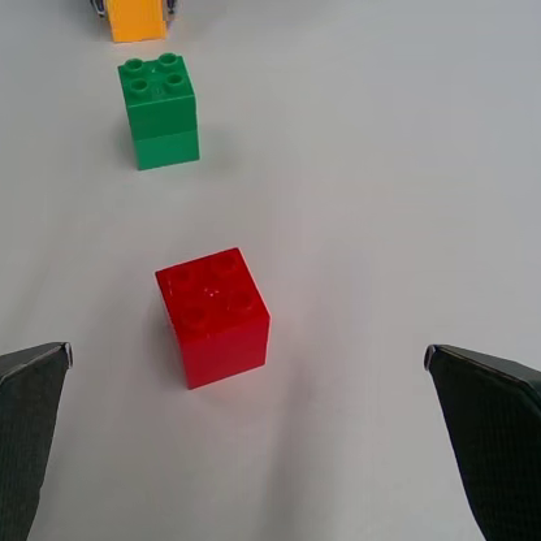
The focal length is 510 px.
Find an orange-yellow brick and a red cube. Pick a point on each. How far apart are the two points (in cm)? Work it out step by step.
Orange-yellow brick: pixel (137, 20), depth: about 30.1 cm
Red cube: pixel (220, 319), depth: about 16.5 cm
Gap across the image: about 18.2 cm
Depth gap = 30.1 - 16.5 = 13.6 cm
Total distance = sqrt(gap across the image^2 + depth gap^2) = sqrt(18.2^2 + 13.6^2) = 22.7 cm
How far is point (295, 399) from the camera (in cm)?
18.7
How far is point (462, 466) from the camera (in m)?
0.090
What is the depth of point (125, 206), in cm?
24.3
